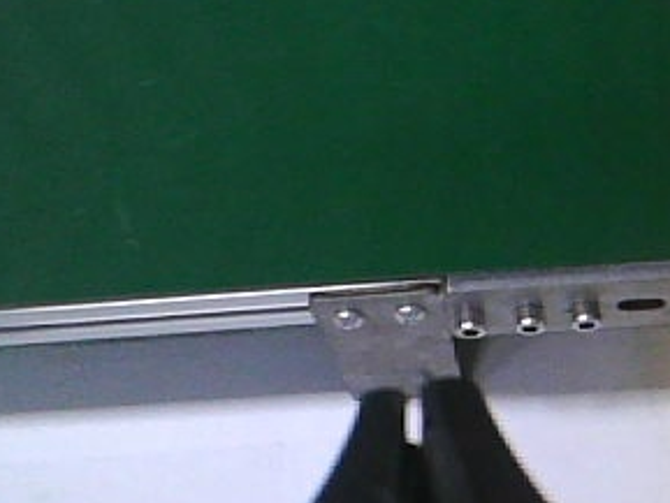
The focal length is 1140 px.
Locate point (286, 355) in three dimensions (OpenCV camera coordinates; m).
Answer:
(-0.015, 0.032, 0.358)

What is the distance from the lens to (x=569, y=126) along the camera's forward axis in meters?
0.293

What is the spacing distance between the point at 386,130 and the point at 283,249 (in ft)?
0.139

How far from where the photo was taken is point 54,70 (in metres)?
0.330

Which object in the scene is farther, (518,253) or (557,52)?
(557,52)

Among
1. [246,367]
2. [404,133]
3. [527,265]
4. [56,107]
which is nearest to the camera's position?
[527,265]

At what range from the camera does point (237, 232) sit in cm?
29.6

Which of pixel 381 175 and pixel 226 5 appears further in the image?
pixel 226 5

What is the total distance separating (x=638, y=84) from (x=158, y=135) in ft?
0.427

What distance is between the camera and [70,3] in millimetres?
341

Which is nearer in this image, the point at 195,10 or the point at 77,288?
the point at 77,288

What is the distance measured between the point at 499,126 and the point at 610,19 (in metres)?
0.046

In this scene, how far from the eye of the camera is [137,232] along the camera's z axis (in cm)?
30.1

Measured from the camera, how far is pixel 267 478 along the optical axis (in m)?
0.342

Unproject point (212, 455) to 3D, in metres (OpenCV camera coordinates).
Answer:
(-0.036, 0.060, 0.348)

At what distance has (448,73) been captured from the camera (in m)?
0.308

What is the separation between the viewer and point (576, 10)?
0.309 meters

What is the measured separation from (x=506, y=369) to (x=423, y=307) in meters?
0.069

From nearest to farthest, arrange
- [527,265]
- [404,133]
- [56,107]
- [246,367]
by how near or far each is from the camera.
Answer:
[527,265]
[404,133]
[56,107]
[246,367]

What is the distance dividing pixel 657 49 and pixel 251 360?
15.5 centimetres

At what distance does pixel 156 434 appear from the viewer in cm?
35.4

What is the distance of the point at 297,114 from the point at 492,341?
0.095 m

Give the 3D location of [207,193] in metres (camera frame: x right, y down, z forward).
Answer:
(-0.033, -0.015, 0.303)
